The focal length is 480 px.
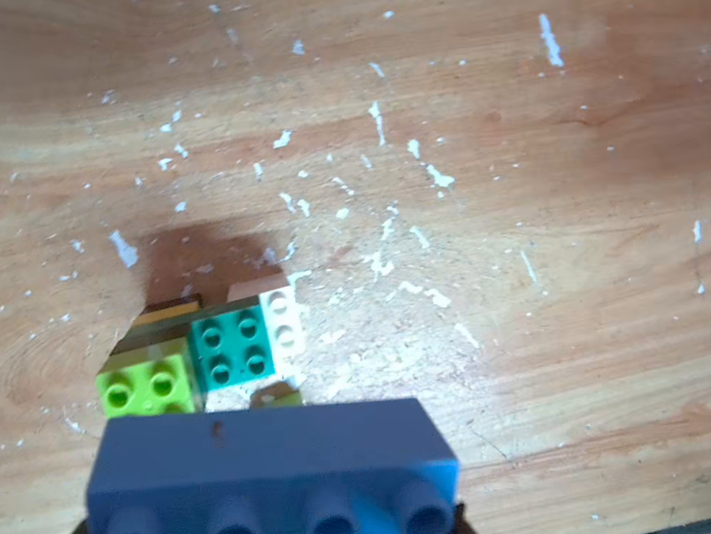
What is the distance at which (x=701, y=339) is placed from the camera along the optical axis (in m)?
0.339

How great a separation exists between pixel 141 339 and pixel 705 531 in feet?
1.253

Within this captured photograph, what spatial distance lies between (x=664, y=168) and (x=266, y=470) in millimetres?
312

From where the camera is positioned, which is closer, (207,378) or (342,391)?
(207,378)

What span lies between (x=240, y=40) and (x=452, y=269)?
0.166m

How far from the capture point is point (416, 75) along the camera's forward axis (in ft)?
0.884

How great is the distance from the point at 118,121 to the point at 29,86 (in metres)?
0.047

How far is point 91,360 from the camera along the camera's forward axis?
24.7 cm

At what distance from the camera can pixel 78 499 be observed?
0.256 m

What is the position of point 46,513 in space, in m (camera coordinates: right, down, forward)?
(-0.179, 0.134, 0.253)

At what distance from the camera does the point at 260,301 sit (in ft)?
0.737

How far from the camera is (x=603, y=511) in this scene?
0.342 meters

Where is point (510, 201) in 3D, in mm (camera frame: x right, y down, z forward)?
(84, -34, 294)

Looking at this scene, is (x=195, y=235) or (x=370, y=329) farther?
(x=370, y=329)

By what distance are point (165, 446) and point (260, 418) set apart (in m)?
0.018

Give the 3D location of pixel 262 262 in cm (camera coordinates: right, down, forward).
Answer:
(-5.3, -0.2, 26.4)

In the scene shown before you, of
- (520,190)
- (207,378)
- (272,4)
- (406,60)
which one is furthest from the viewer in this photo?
(520,190)

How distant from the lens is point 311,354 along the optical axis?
27.8 cm

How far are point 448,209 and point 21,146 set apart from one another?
231 millimetres

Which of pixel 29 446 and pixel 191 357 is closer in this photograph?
pixel 191 357

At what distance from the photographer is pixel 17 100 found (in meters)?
0.219

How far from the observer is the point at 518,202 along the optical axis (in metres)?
0.295

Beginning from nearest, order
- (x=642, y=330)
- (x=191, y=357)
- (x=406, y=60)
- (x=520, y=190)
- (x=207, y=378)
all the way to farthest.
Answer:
1. (x=191, y=357)
2. (x=207, y=378)
3. (x=406, y=60)
4. (x=520, y=190)
5. (x=642, y=330)
